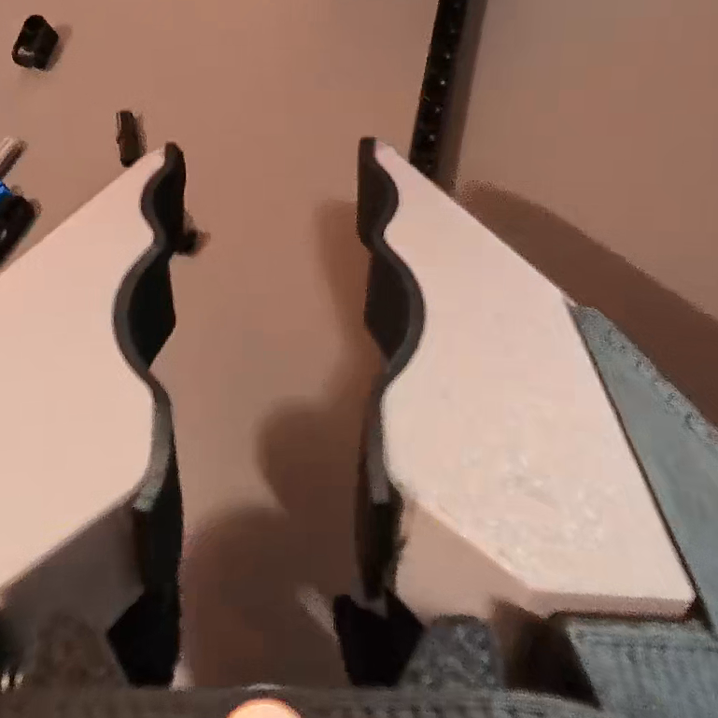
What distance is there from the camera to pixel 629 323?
0.569 ft

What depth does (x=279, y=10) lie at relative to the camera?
20.1 cm

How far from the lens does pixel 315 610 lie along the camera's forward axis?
16.6cm

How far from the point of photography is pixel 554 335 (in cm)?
9.3

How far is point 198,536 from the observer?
0.560 feet

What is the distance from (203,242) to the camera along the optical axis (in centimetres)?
18.7

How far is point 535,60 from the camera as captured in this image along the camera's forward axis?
19.1cm
